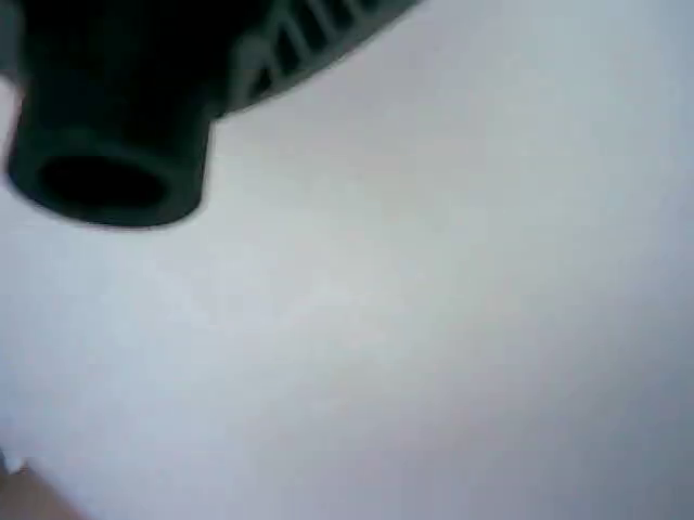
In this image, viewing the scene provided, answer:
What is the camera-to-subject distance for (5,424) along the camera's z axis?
174 millimetres

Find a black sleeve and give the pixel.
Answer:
[110,146]
